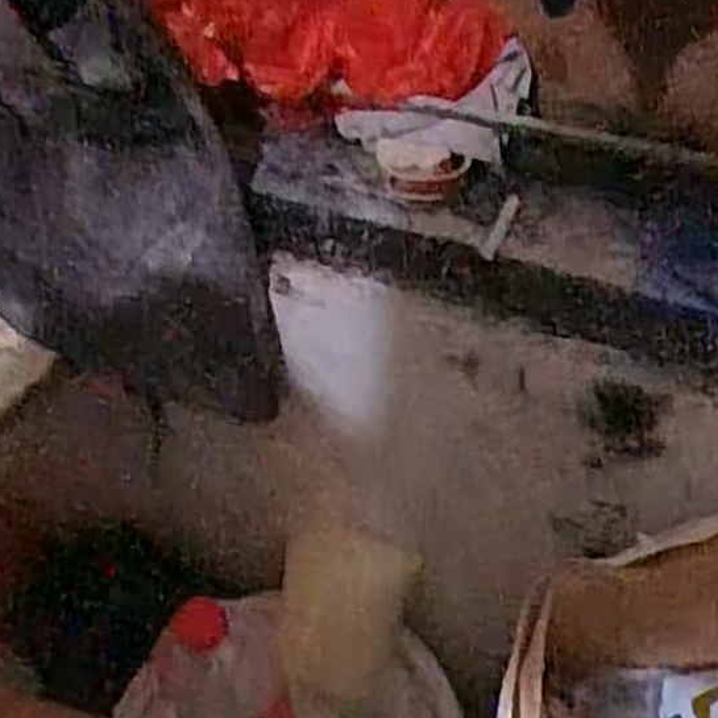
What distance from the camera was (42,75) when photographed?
2.162 feet

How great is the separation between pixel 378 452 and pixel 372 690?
0.861 ft

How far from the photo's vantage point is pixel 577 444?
0.711m

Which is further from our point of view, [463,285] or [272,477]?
[272,477]

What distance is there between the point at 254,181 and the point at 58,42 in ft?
0.488

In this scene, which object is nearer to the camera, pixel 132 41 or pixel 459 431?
pixel 132 41

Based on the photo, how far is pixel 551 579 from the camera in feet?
2.693

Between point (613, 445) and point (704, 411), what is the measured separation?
2.84 inches

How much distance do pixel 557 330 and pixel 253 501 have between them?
0.321 meters

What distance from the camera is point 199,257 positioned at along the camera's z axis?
736 millimetres

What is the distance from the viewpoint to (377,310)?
0.718 meters

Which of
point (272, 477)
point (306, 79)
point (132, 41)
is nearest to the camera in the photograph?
point (132, 41)

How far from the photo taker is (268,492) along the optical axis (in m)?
0.854

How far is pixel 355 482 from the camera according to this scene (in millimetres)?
818

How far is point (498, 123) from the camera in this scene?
0.658 m

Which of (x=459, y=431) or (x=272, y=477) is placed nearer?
(x=459, y=431)

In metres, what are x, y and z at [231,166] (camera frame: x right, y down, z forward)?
(-0.083, -0.125, 0.687)

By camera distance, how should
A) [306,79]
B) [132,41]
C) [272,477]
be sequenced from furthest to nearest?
[272,477] → [306,79] → [132,41]

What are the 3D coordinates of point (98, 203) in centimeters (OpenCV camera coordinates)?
(-17.6, -10.5, 72.1)

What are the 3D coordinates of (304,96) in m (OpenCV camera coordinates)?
(-0.036, -0.175, 0.704)

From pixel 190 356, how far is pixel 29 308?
120mm

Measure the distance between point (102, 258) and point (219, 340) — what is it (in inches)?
3.94

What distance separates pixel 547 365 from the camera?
2.234 ft
